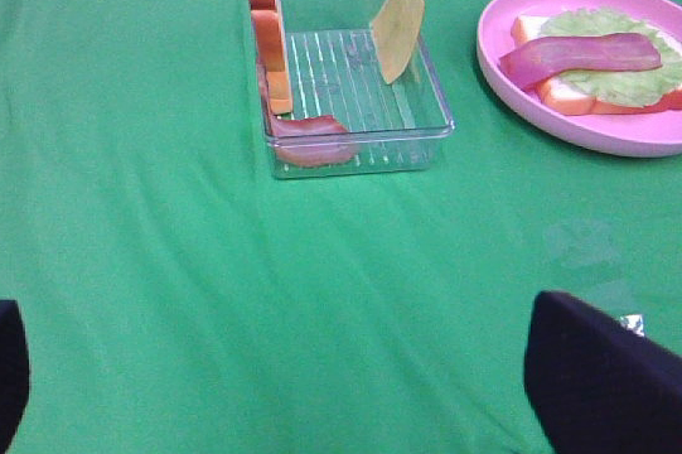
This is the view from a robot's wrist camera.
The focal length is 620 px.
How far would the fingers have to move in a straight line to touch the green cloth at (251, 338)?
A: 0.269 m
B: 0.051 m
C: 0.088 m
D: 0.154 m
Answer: A
